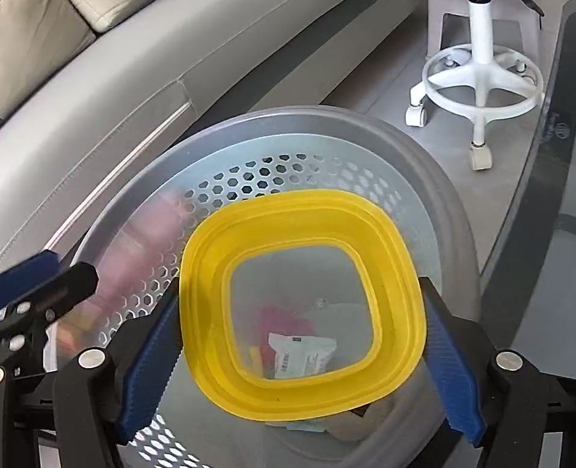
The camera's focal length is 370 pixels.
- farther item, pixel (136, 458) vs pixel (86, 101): pixel (86, 101)
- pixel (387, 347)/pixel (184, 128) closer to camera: pixel (387, 347)
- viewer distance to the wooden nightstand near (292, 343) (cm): not in the image
